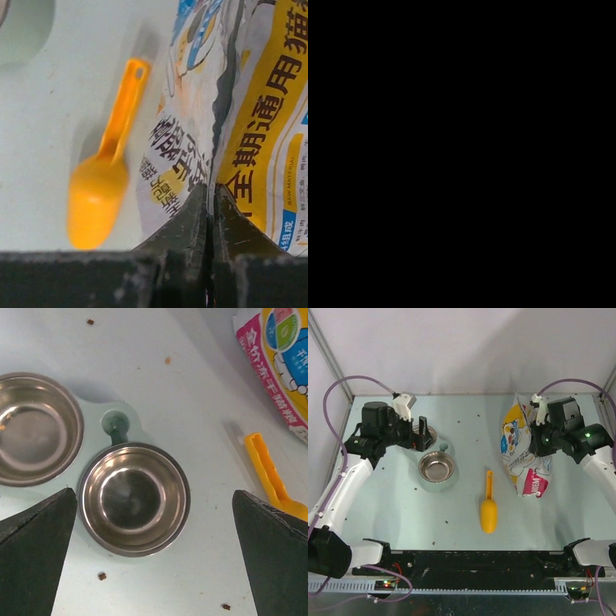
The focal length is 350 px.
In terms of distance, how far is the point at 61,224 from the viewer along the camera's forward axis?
442 millimetres

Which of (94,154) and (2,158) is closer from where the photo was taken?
(94,154)

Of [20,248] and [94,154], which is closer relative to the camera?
[94,154]

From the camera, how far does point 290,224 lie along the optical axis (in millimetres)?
175

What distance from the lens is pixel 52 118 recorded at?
423 mm

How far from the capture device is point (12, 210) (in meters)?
0.457

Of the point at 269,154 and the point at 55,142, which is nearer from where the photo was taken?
the point at 269,154

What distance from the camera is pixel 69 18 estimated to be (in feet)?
1.311

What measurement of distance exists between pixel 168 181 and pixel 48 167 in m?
0.281

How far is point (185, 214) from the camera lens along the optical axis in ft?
0.344

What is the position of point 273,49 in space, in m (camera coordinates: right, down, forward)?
(0.056, -0.049, 0.159)

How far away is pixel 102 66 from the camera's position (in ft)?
1.302

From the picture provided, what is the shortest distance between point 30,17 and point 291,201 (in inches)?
13.03

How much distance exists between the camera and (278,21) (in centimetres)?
15.9

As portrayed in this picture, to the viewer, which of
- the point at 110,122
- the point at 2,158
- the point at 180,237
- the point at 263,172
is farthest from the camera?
the point at 2,158

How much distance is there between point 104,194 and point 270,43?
0.263 metres

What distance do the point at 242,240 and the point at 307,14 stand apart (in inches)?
5.29

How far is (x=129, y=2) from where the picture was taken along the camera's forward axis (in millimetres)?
377

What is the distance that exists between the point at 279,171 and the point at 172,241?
0.347 ft

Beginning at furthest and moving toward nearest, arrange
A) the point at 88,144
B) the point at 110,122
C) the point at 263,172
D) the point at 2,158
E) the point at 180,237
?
the point at 2,158 > the point at 88,144 > the point at 110,122 > the point at 263,172 > the point at 180,237

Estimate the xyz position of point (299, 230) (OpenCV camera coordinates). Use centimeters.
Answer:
(7.7, 4.1, 17.8)

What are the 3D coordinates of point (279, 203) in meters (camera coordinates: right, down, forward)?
(0.064, 0.026, 0.173)

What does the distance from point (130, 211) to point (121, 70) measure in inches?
6.23
